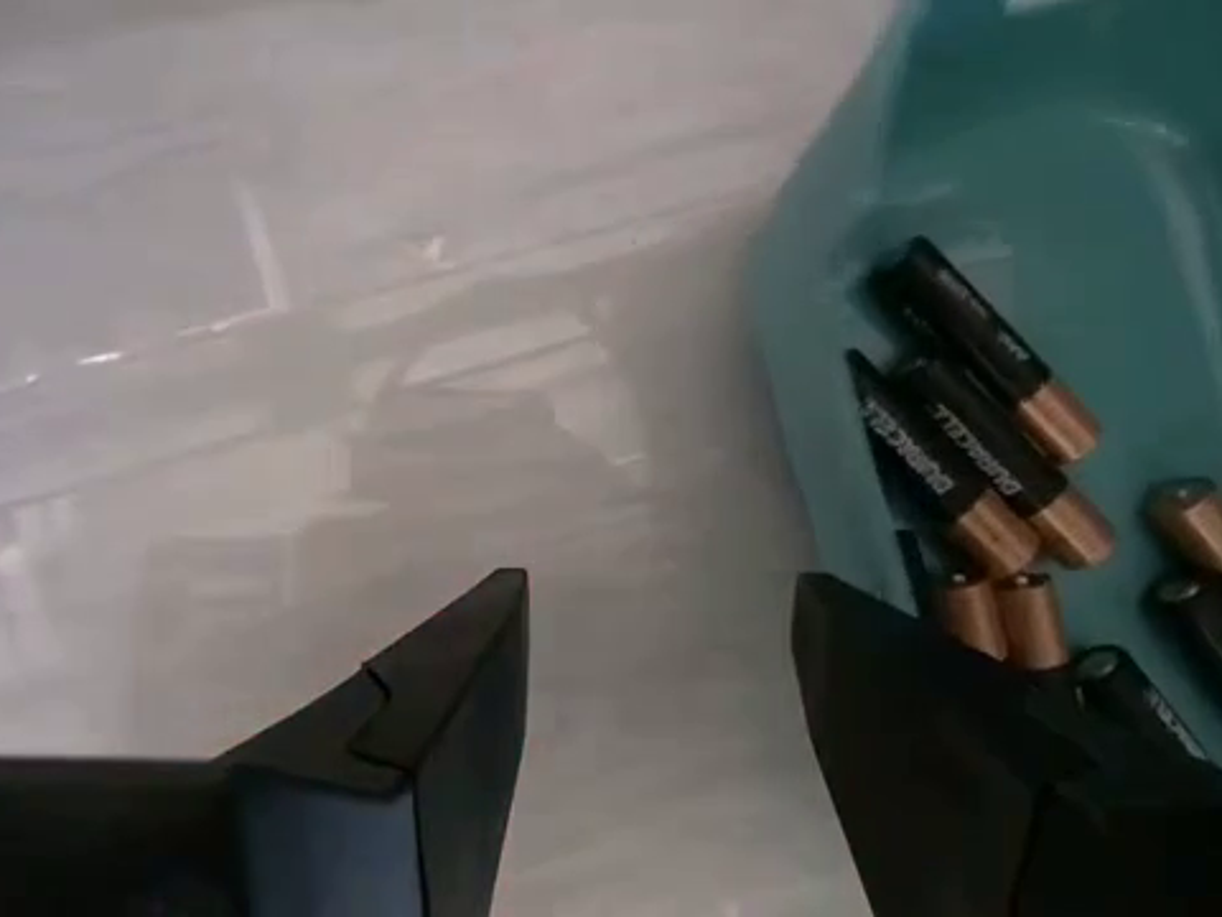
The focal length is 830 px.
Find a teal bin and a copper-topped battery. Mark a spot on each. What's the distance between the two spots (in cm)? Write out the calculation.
Teal bin: at (1111, 141), depth ≈ 14.4 cm
Copper-topped battery: at (1027, 599), depth ≈ 13.3 cm
Difference in the image plane ≈ 8.2 cm
Depth difference = 14.4 − 13.3 = 1.1 cm
Total distance = √(difference in the image plane² + depth difference²) = √(8.2² + 1.1²) = 8.3 cm
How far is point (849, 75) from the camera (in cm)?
14.0
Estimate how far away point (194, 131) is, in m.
0.124
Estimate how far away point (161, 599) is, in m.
0.123
